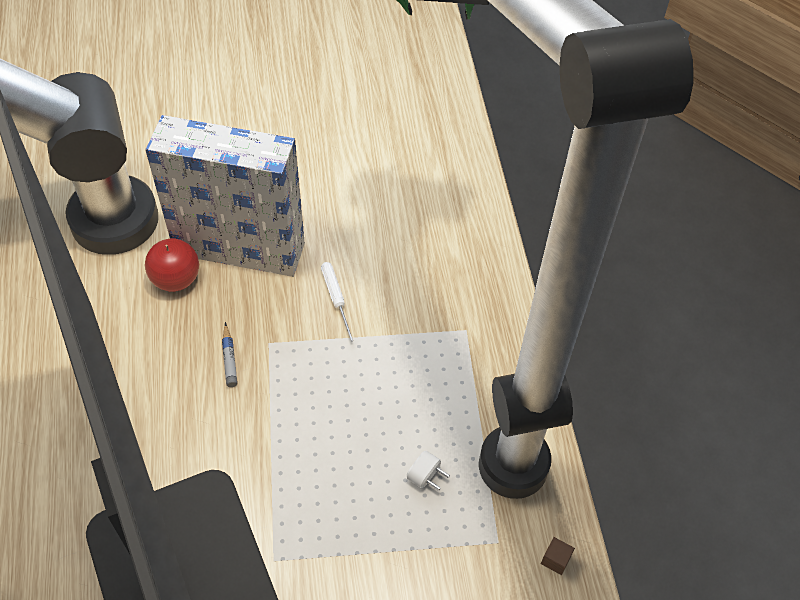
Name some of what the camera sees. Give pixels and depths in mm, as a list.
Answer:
- charger (425, 470): 1141 mm
- box (229, 193): 1193 mm

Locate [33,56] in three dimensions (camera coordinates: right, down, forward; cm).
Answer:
(-56.1, -37.3, 153.0)

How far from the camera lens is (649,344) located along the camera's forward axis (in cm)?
220.6

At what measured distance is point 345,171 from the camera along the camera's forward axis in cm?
141.6

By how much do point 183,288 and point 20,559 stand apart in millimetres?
377

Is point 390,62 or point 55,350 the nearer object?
point 55,350

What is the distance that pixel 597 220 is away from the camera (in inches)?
29.31

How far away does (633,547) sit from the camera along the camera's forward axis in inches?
76.66

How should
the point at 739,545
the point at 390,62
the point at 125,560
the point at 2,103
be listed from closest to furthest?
the point at 2,103 → the point at 125,560 → the point at 390,62 → the point at 739,545

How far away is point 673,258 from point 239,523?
4.965 ft

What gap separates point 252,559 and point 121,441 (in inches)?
14.75

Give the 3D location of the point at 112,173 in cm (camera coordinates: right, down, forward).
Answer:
(-34.9, -15.4, 121.4)

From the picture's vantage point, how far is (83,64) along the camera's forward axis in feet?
4.997

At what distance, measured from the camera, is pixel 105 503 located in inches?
33.06

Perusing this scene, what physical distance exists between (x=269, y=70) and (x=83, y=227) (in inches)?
15.70

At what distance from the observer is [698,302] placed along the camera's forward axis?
2.271 m

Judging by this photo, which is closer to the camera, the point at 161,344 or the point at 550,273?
the point at 550,273

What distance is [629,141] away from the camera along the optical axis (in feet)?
2.219
